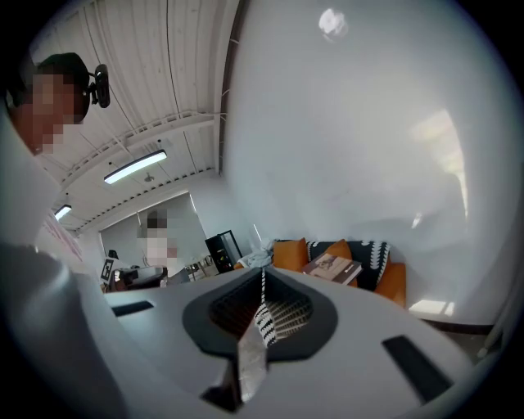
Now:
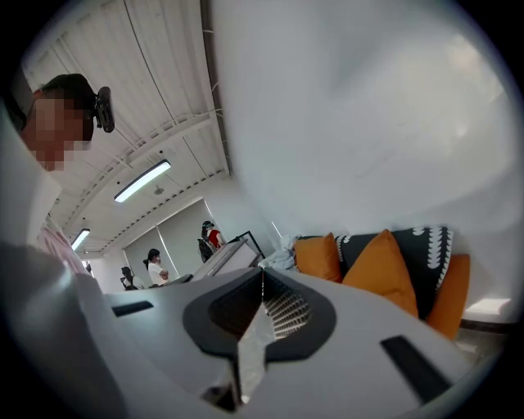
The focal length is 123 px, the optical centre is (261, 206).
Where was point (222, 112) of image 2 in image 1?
[226, 116]
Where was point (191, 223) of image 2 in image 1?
[173, 214]
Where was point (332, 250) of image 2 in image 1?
[303, 252]
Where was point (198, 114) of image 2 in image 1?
[203, 114]
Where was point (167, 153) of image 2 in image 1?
[165, 143]
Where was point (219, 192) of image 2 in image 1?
[206, 189]
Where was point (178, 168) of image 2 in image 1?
[172, 159]
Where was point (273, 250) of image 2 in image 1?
[250, 249]
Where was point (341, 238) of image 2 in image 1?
[311, 243]
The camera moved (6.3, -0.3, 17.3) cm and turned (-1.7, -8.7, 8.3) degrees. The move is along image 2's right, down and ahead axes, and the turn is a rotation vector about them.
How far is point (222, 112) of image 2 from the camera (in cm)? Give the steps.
In image 1: (226, 116)
Lens distortion: too large to triangulate
Depth by eye ≈ 150.1 cm
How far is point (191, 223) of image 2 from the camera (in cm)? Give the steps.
In image 1: (173, 214)
Lens distortion: too large to triangulate
Depth by eye ≈ 312.5 cm
